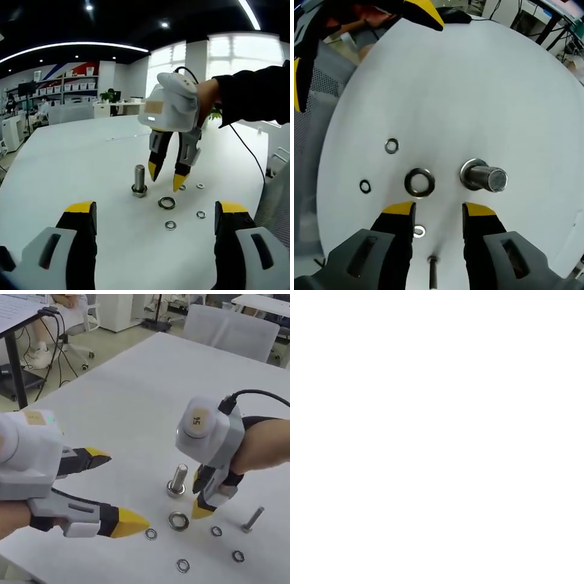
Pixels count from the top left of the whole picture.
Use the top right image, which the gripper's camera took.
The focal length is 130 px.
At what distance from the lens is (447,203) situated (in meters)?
0.14

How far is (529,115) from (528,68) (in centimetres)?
12.1

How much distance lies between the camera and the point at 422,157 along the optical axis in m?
0.15

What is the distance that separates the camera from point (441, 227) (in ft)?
0.45

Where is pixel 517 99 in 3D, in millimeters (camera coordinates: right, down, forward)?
(125, -73, 167)

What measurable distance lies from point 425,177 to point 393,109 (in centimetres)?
9.7

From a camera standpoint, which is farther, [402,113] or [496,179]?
[402,113]

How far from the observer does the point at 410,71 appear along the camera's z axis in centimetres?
16.8

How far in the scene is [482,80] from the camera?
169 millimetres

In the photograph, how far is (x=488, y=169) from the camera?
9.5cm

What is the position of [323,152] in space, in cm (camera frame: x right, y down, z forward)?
(-18.9, 1.1, 14.7)

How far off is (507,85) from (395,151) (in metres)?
0.20

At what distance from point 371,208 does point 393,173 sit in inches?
2.41

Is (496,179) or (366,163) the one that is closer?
(496,179)

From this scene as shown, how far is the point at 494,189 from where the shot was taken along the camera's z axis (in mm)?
81

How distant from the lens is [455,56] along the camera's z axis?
0.574 ft

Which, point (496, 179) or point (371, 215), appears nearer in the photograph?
point (496, 179)
